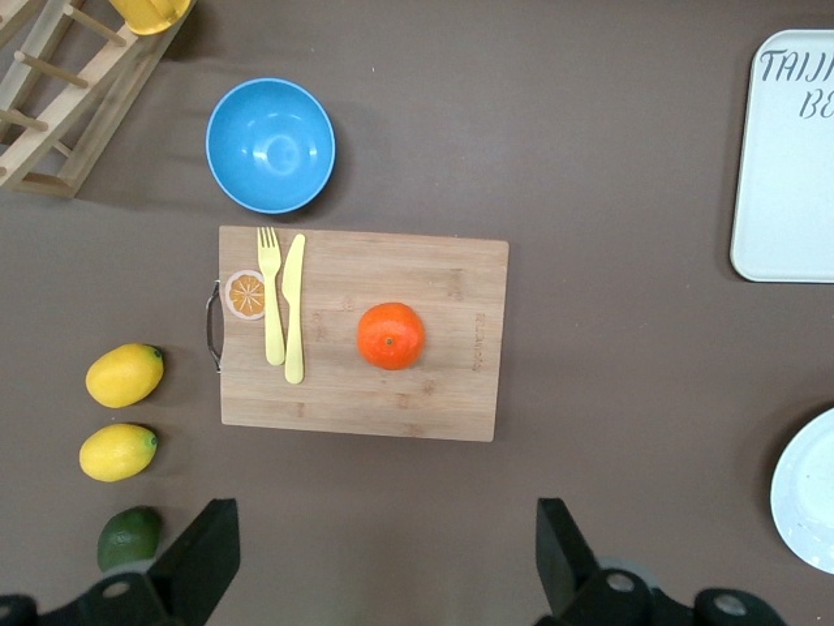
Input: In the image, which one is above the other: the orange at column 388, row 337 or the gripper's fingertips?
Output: the orange at column 388, row 337
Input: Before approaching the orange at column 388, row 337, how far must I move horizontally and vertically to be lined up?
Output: 24 mm to the left / 11 mm up
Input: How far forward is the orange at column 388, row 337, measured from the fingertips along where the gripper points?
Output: 364 mm
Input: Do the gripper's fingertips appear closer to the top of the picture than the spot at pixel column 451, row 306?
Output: no
